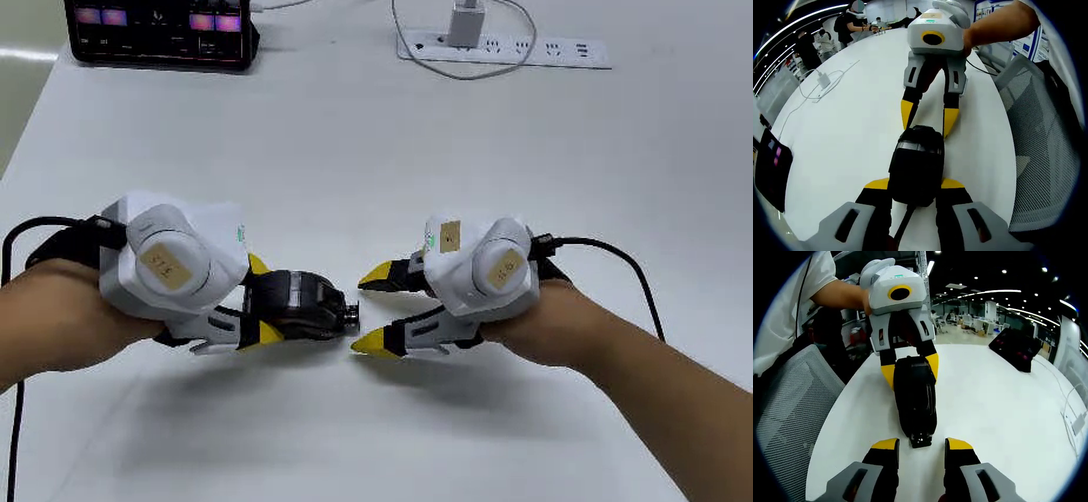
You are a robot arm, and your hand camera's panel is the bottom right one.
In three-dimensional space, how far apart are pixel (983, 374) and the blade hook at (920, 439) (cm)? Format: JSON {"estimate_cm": 22.3}
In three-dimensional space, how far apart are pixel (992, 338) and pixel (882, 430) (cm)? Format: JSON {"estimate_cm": 443.0}
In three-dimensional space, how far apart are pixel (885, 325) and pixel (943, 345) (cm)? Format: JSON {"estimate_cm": 34.0}
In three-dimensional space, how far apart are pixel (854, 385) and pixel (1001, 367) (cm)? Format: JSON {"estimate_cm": 42.2}
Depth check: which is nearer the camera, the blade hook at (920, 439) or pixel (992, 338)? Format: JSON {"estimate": "blade hook at (920, 439)"}
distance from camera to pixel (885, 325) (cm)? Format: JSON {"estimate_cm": 13.9}
